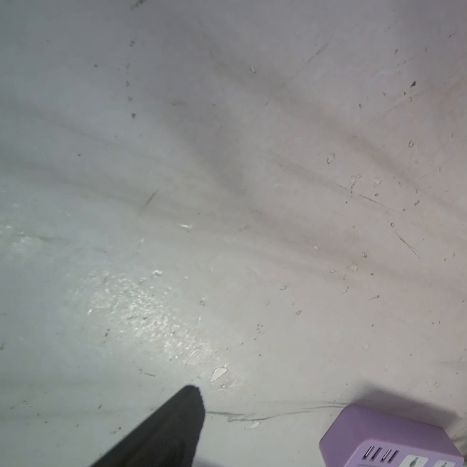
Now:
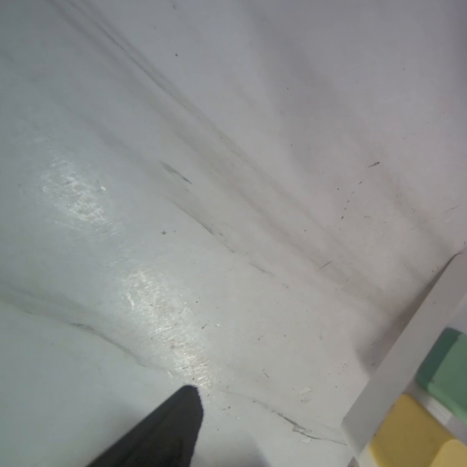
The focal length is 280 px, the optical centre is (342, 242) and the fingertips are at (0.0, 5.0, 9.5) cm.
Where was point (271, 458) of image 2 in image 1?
[219, 459]
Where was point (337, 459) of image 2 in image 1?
[309, 428]
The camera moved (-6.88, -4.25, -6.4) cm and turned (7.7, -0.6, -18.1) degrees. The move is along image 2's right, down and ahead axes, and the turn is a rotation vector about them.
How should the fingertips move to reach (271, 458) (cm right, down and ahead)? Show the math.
Match in image 1: (219, 459)
Lens distortion: small
With the camera's turn undone = (219, 459) rotated by (-7.7, 0.6, 18.1) degrees = (135, 467)
Shift in x = 135 - 271 = -136 px
Pixels from centre = 135 - 342 = -207 px
Depth = (focal length * move right - pixels from centre * move ahead) / shift = (280 * (-6.88) - (-207) * (-6.4)) / (-136) = (-1926.4 - 1324.8) / (-136) = -3251.2 / (-136) = 23.9 cm
Right of the camera: about -6.1 cm
Down from the camera: about 17.4 cm
Offset = (right, down, depth) - fingertips = (-6.1, 17.4, 23.9) - (0.0, 5.0, 9.5) = (-6.1, 12.4, 14.4) cm
Would closing now pinch that exact spot? no
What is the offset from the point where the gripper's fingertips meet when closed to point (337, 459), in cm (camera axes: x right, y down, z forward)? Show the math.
Match in image 1: (309, 428)
Lens distortion: small
With the camera's turn undone = (309, 428) rotated by (-7.7, 0.6, 18.1) degrees = (241, 465)
Shift in x = 241 - 337 = -96 px
Pixels from centre = 241 - 342 = -101 px
Depth = (focal length * move right - pixels from centre * move ahead) / shift = (280 * (-6.88) - (-101) * (-6.4)) / (-96) = (-1926.4 - 646.4) / (-96) = -2572.8 / (-96) = 26.8 cm
Right of the camera: about -0.4 cm
Down from the camera: about 19.5 cm
Offset = (right, down, depth) - fingertips = (-0.4, 19.5, 26.8) - (0.0, 5.0, 9.5) = (-0.4, 14.5, 17.3) cm
Would closing now pinch that exact spot? no
